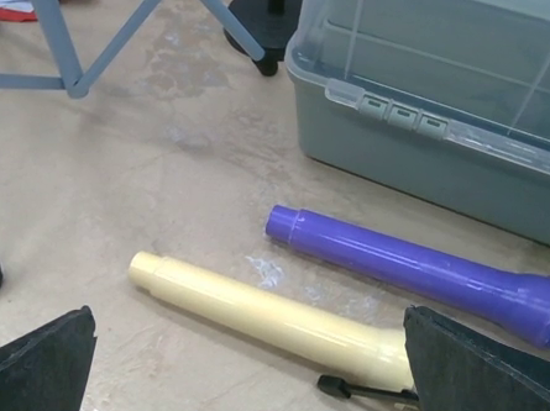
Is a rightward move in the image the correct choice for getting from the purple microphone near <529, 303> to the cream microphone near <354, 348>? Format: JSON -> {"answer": "no"}
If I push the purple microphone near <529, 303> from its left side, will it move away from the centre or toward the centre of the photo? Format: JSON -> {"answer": "away from the centre"}
